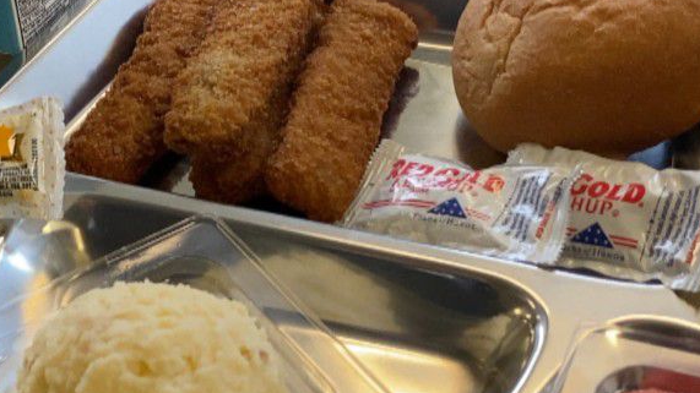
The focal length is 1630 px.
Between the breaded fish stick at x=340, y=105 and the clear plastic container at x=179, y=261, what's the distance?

2.8 in.

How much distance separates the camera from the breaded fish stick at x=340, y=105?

17.6 in.

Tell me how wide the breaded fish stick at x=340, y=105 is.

1.0 in.

